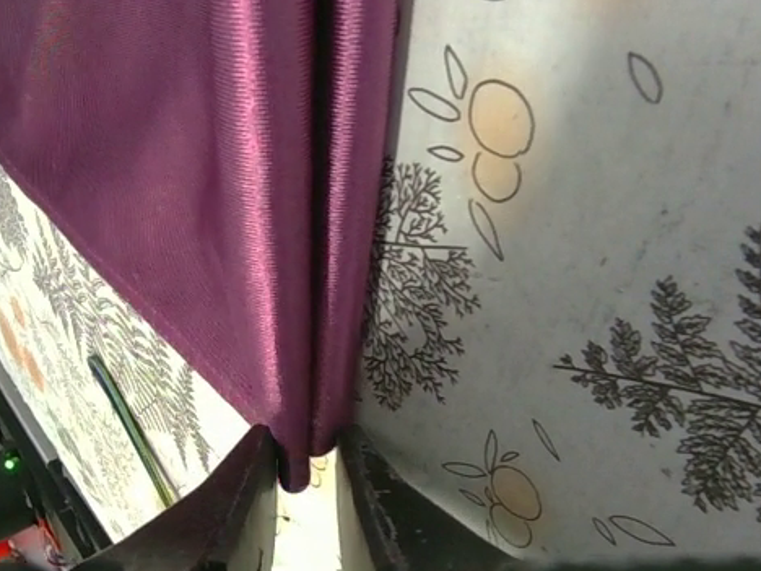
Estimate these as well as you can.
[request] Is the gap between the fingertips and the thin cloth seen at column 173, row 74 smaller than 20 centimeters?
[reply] Yes.
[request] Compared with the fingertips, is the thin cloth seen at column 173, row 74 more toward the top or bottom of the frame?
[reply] Top.
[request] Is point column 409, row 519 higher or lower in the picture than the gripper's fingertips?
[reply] Lower.
